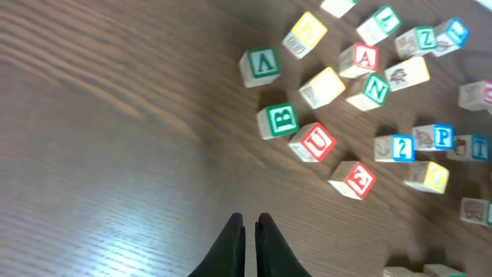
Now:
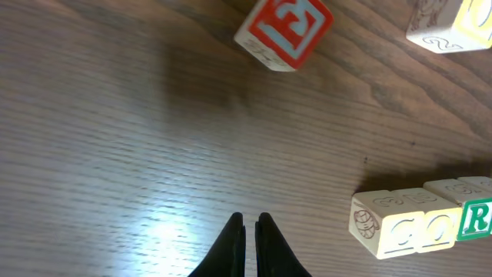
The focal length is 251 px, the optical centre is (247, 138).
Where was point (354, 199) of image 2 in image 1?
[384, 271]
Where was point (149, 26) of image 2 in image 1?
[294, 172]
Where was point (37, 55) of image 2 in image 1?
[249, 182]
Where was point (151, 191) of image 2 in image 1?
hidden
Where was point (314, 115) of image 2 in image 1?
[361, 218]
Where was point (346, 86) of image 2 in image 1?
[376, 204]
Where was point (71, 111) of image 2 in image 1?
[256, 207]
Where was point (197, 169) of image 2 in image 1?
[304, 243]
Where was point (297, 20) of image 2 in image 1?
[362, 179]
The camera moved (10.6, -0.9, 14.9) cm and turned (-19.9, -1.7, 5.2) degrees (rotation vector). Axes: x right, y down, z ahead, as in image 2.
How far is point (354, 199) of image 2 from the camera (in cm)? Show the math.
Match in image 1: (384, 271)
Lens distortion: small
Corrected for the turn = (384, 271) rotated by (19.9, 1.7, -5.2) degrees = (386, 163)
Parallax in y = 163 - 199 = -36 px
Pixels from centre = 163 - 138 = 25 px
Depth = (focal length * move down - pixels from centre * move ahead) / parallax = (251 * (-0.9) - 25 * 14.9) / (-36) = (-225.9 - 372.5) / (-36) = -598.4 / (-36) = 16.6 cm
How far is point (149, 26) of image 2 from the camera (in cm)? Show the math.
Match in image 1: (294, 172)
Lens distortion: small
Corrected for the turn = (294, 172) rotated by (19.9, 1.7, -5.2) degrees = (302, 79)
Parallax in x = 302 - 149 = 153 px
Pixels from centre = 302 - 247 = 55 px
Depth = (focal length * move right - pixels from centre * move ahead) / parallax = (251 * 10.6 - 55 * 14.9) / 153 = (2660.6 - 819.5) / 153 = 1841.1 / 153 = 12.0 cm
